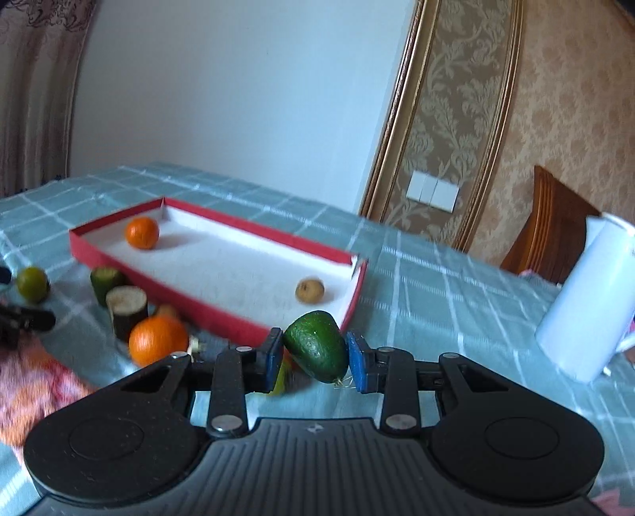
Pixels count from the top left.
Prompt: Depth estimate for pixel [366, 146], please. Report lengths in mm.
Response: ~913 mm.

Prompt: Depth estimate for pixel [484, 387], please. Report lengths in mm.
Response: ~72 mm.

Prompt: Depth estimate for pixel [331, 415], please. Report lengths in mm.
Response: ~196 mm.

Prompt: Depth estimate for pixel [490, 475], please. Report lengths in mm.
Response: ~36 mm.

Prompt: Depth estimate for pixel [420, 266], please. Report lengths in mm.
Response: ~508 mm.

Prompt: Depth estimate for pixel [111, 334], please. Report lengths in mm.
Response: ~198 mm.

